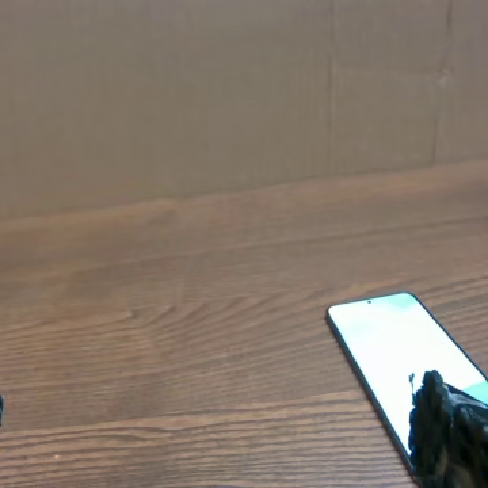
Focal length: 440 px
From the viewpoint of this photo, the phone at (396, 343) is 31.7 cm away.
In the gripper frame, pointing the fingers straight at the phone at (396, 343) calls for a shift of 13.5 cm to the right and 13.2 cm down.
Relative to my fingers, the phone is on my right.
